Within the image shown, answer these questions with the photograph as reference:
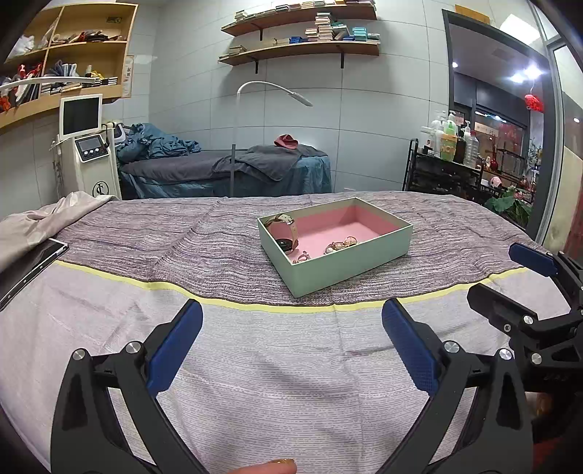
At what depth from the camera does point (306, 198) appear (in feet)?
1.880

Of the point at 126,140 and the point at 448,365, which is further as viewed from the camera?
the point at 126,140

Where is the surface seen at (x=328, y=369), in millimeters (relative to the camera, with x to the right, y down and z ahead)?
(32, 114, 165)

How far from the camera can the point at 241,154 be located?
1.029m

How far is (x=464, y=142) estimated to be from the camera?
2.437 ft

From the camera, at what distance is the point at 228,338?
19.6 cm

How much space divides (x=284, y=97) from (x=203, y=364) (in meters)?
1.711

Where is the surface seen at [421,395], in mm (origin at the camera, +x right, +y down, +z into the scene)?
(105, 129, 123)

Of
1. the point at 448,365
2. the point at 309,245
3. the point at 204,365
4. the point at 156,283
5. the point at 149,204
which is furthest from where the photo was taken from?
the point at 149,204

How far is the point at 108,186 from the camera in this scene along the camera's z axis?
1.055 m

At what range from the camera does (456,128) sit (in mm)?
799

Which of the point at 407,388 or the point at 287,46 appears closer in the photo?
the point at 407,388

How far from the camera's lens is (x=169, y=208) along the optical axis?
51.1cm

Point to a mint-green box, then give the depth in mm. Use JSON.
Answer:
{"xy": [350, 260], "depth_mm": 271}

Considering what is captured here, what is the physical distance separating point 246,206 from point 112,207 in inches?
16.52

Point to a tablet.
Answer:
[28, 267]

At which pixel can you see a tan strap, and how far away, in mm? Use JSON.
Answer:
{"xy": [288, 232], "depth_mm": 336}

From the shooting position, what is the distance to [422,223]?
1.313 ft

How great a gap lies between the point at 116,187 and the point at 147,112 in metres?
1.658

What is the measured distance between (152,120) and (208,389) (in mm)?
2950
